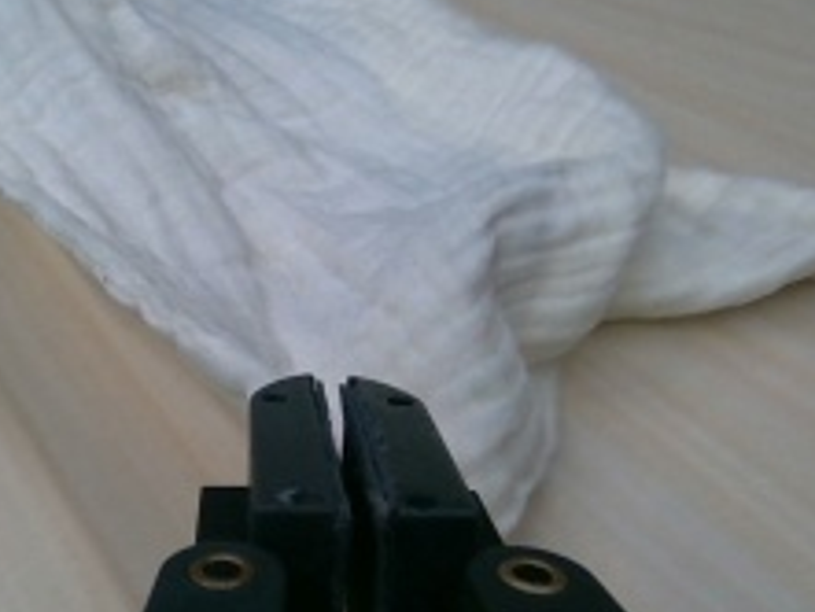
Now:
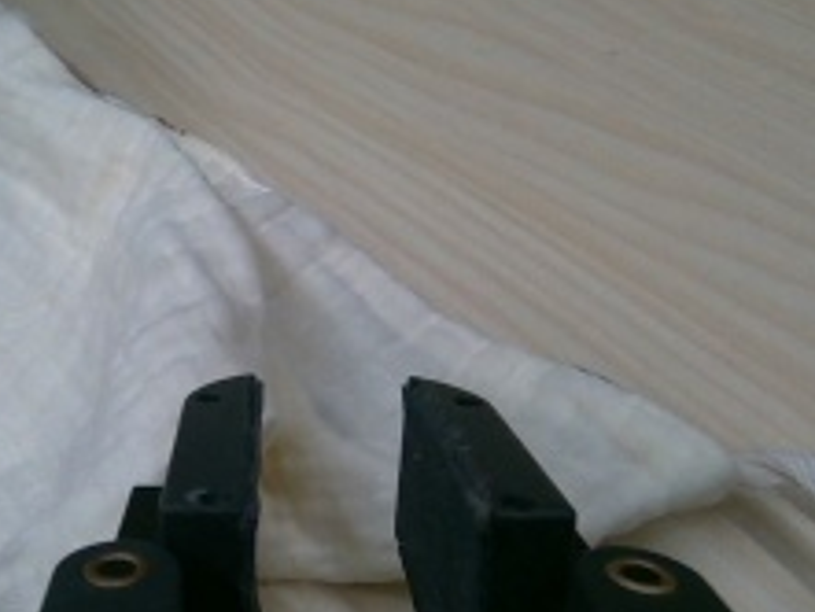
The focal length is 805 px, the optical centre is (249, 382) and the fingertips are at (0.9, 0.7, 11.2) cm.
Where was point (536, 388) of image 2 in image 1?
[721, 194]
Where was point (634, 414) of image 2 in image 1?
[807, 199]
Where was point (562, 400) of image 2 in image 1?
[746, 197]
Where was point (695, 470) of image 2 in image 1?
out of view
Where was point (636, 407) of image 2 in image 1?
[808, 196]
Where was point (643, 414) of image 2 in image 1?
out of view
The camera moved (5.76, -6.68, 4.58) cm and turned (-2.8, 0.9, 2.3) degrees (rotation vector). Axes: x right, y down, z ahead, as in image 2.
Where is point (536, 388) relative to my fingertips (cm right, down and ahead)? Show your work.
Match in image 1: (721, 194)
Lens distortion: small
Without the rotation = (721, 194) rotated by (2.8, -0.9, -2.3) degrees = (702, 135)
Shift in y = 135 - 388 = -253 px
Pixels from centre = 135 - 382 = -247 px
Depth = (focal length * move down - pixels from centre * move ahead) / shift = (805 * (-6.68) - (-247) * 4.58) / (-253) = (-5377.4 - (-1131.26)) / (-253) = -4246.14 / (-253) = 16.8 cm
Right of the camera = (x - centre x) * depth / focal length = (536 - 249) * 16.8 / 805 = 6.0 cm
Down from the camera = (y - centre y) * depth / focal length = (388 - 382) * 16.8 / 805 = 0.1 cm
From the fingertips = (right, down, depth) - fingertips = (6.0, 0.1, 16.8) - (0.9, 0.7, 11.2) = (5.1, -0.6, 5.6) cm
Between the fingers? no
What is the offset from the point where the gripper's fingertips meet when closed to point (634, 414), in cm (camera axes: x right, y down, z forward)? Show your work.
Match in image 1: (807, 199)
Lens distortion: small
Without the rotation = (807, 199) rotated by (2.8, -0.9, -2.3) degrees = (787, 137)
Shift in y = 137 - 414 = -277 px
Pixels from centre = 137 - 382 = -245 px
Depth = (focal length * move down - pixels from centre * move ahead) / shift = (805 * (-6.68) - (-245) * 4.58) / (-277) = (-5377.4 - (-1122.1)) / (-277) = -4255.3 / (-277) = 15.4 cm
Right of the camera = (x - centre x) * depth / focal length = (634 - 249) * 15.4 / 805 = 7.4 cm
Down from the camera = (y - centre y) * depth / focal length = (414 - 382) * 15.4 / 805 = 0.6 cm
From the fingertips = (right, down, depth) - fingertips = (7.4, 0.6, 15.4) - (0.9, 0.7, 11.2) = (6.5, -0.1, 4.2) cm
Between the fingers? no
